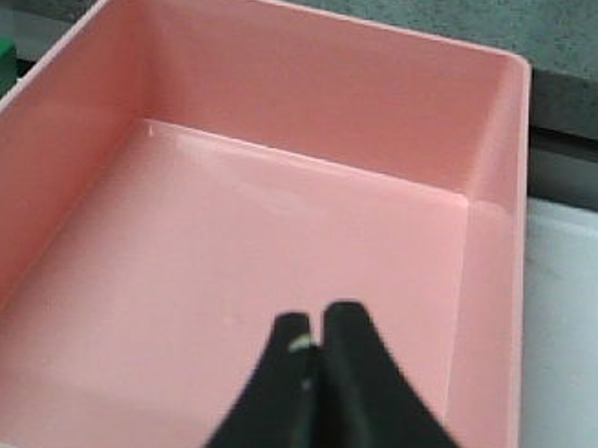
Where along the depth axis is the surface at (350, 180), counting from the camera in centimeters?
54.8 centimetres

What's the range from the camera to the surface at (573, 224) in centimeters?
54.8 centimetres

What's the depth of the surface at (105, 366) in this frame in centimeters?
42.0 centimetres

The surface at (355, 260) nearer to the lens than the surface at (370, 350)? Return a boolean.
false

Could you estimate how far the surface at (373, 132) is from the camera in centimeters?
53.7 centimetres

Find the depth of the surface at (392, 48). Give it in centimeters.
50.0 centimetres

